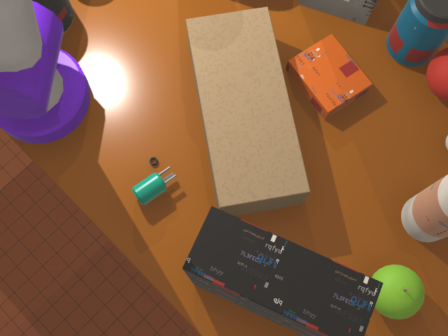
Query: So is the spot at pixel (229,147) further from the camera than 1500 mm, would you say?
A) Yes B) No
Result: B
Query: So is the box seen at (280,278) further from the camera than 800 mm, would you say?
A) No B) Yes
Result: A
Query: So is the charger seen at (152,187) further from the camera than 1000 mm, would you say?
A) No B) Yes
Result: A
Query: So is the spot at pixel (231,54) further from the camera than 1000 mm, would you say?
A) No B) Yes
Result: A
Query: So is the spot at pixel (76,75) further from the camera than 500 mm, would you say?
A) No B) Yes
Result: B
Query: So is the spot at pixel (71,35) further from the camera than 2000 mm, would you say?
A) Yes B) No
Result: B
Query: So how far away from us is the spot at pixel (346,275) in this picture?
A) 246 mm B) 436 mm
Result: B
